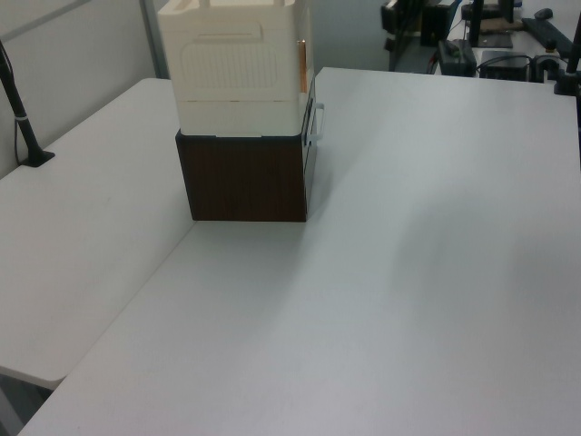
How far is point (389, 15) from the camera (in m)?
1.010
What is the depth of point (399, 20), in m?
1.048
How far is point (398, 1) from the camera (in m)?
1.008
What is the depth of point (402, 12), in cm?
103.5
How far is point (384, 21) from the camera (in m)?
1.037
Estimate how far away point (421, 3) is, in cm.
107.7
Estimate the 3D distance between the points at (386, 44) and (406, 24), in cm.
5.1
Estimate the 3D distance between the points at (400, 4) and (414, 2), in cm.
4.4
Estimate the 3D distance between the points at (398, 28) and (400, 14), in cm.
2.7
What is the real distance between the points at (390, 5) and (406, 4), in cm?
3.5
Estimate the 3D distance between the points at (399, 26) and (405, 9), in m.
0.035
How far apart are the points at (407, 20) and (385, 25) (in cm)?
4.9
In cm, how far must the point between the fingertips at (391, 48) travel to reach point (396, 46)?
0.9
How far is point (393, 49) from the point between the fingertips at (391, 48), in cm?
1.7
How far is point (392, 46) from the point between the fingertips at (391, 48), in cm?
1.7
